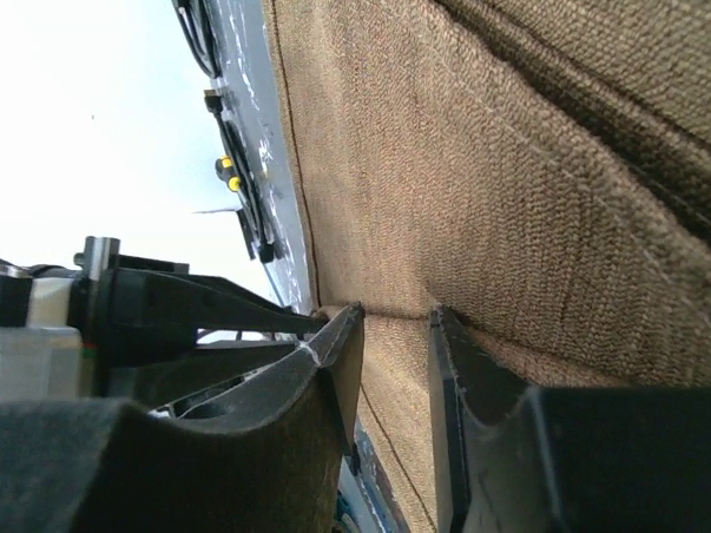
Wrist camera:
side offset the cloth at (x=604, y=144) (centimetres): right: 3.3
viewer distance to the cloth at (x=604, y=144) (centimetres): 7.0
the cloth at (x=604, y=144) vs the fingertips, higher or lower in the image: higher
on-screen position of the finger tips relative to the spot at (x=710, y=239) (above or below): below
